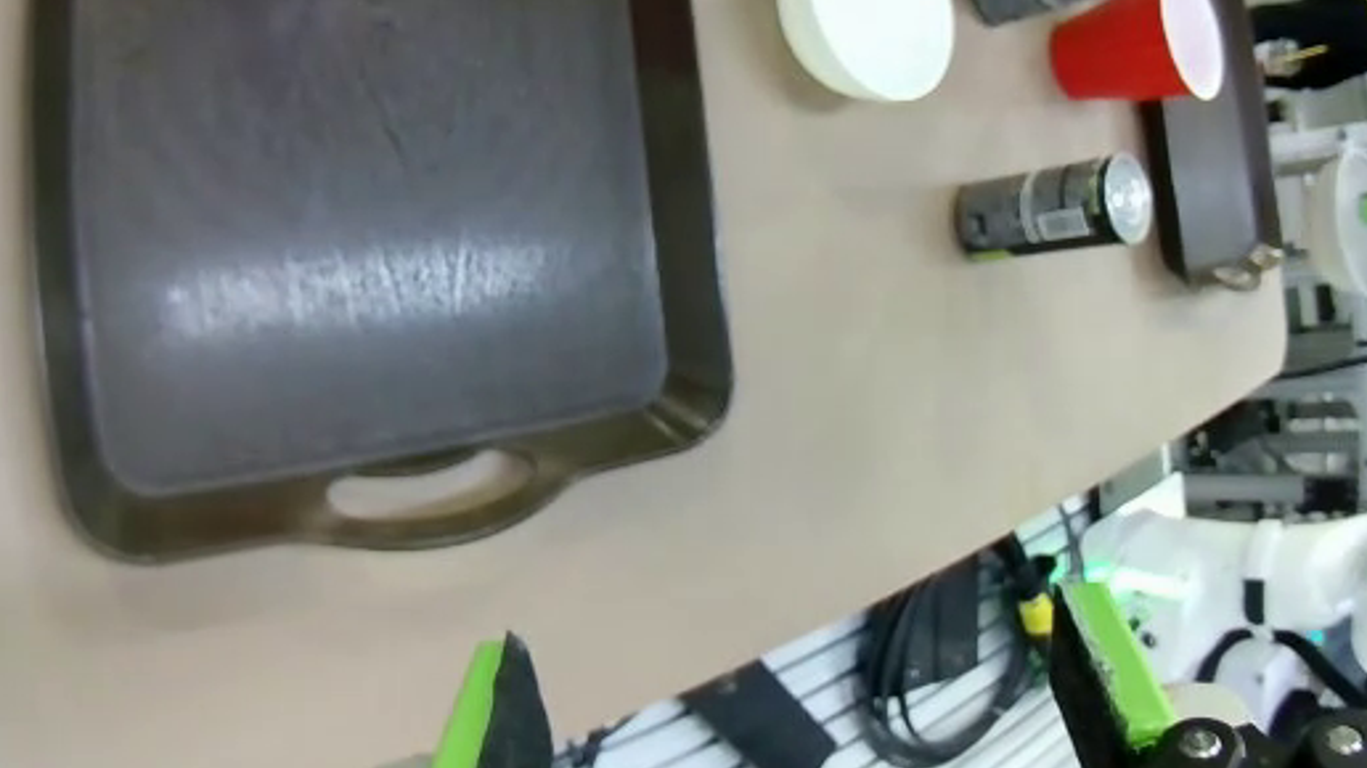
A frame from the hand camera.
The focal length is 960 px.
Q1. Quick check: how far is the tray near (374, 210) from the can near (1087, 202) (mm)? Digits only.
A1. 354

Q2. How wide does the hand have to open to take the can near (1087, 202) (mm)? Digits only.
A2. 45

